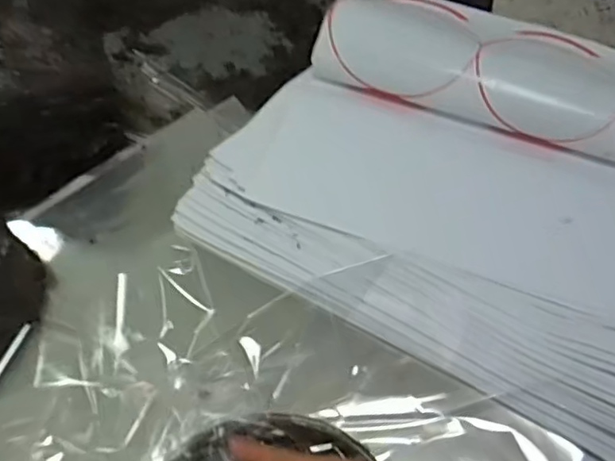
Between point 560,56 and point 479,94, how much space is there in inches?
4.84

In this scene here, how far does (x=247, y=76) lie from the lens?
678 millimetres

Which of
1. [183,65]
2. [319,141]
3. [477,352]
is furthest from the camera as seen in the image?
[183,65]

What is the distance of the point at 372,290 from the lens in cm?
50.4

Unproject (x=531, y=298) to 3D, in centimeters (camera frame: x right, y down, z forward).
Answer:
(19.6, 6.0, 48.9)

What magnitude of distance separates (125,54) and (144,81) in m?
0.056

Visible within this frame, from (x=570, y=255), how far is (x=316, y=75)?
31.7 centimetres

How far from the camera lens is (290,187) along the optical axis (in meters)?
0.567

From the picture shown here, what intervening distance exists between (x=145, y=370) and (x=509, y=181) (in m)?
0.358

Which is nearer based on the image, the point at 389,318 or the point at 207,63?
the point at 389,318

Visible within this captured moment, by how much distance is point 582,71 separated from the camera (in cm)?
59.8

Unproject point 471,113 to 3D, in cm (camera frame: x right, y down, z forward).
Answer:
(16.7, -11.7, 58.0)

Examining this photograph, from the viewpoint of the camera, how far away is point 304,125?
0.590 meters

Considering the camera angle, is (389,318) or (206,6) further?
(206,6)

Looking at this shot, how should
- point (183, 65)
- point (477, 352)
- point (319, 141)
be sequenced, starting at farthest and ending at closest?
1. point (183, 65)
2. point (319, 141)
3. point (477, 352)

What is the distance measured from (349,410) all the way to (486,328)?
132 mm

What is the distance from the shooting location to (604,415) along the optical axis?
0.425m

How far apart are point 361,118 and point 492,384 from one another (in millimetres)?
287

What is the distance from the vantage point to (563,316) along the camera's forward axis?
481mm

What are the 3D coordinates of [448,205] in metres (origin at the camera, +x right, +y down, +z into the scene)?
(0.138, -0.023, 0.555)

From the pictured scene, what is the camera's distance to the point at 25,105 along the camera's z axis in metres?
0.518

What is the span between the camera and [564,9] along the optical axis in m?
0.683
